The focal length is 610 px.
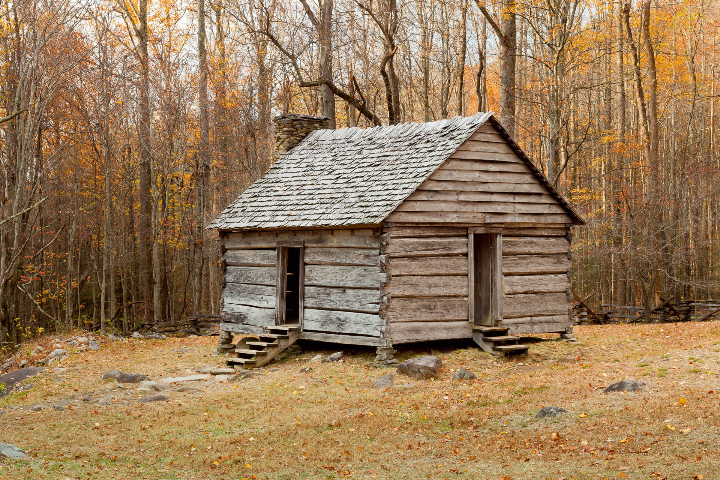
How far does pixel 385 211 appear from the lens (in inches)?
447

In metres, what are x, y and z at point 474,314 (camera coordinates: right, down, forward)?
(2.56, 1.65, 13.71)

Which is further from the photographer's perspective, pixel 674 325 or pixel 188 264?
pixel 188 264

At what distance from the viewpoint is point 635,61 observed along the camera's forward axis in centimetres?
2238

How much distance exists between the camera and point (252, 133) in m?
24.1

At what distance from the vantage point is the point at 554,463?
5.70m

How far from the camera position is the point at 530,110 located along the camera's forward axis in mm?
30312

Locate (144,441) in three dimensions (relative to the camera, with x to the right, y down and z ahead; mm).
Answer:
(-2638, 2459, 7516)

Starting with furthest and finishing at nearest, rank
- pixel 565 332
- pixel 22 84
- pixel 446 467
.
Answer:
1. pixel 565 332
2. pixel 22 84
3. pixel 446 467

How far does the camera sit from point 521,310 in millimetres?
13141

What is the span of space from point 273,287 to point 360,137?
449cm

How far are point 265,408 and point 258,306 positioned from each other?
202 inches

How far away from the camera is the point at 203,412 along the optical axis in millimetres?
9016

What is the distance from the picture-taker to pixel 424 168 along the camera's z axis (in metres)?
12.2

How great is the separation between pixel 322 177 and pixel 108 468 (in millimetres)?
8920

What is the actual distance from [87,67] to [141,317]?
1083 centimetres

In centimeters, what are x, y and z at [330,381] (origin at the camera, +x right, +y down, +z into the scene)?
(-52, 245, 1069)

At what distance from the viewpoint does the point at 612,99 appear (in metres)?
26.9

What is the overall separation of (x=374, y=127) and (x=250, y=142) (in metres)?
11.0

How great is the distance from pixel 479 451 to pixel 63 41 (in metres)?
16.2

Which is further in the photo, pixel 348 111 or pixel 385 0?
pixel 348 111

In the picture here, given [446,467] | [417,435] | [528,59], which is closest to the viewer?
[446,467]

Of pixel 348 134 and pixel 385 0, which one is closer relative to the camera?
pixel 348 134
